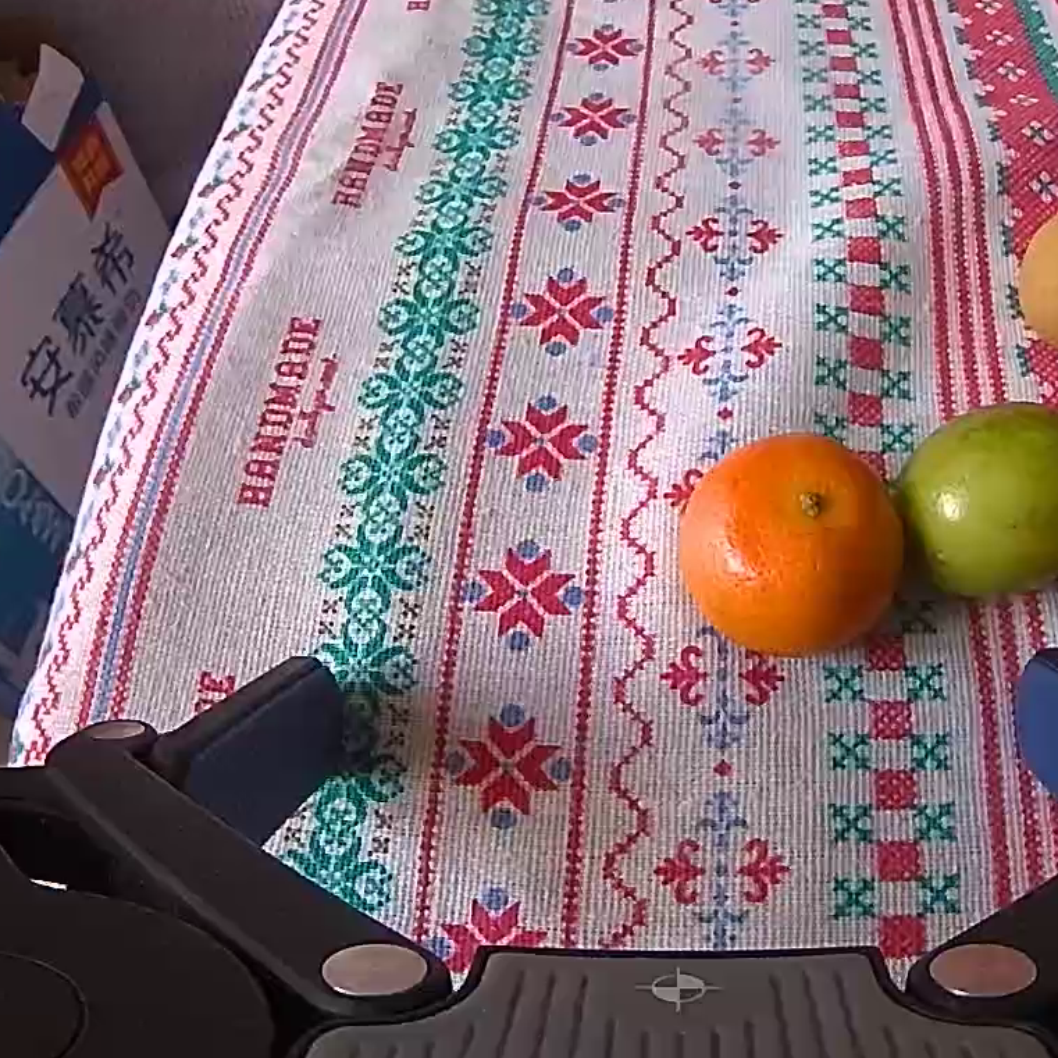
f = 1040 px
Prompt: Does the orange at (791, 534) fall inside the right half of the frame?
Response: yes

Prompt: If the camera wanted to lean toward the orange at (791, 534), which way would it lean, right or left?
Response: right

